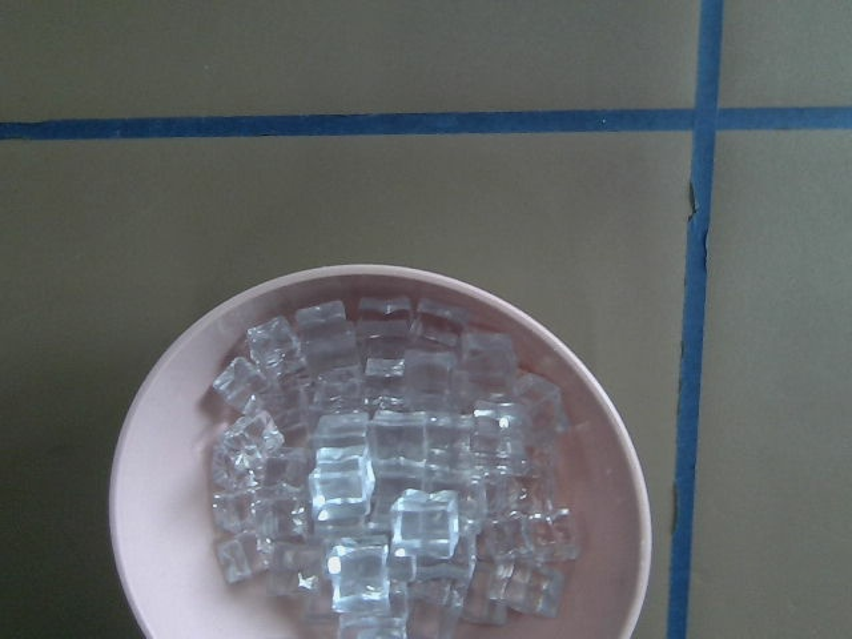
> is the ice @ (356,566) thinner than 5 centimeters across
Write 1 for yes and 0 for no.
1
